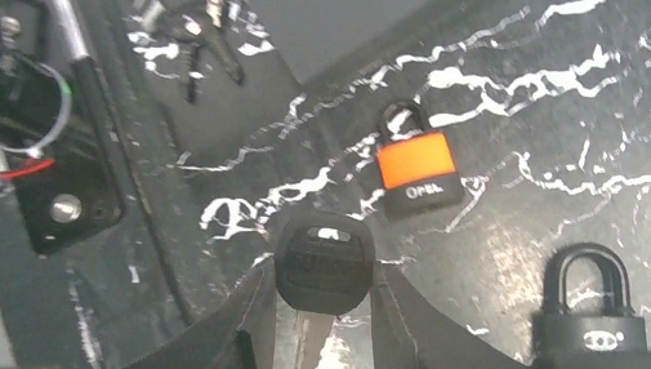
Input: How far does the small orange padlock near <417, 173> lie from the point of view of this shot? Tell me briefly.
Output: Close to 329 millimeters.
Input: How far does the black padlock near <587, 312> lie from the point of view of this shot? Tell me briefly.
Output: Close to 319 millimeters.
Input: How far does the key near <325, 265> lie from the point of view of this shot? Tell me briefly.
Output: Close to 144 millimeters.
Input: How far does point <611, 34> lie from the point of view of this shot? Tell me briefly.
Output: Close to 348 millimeters.
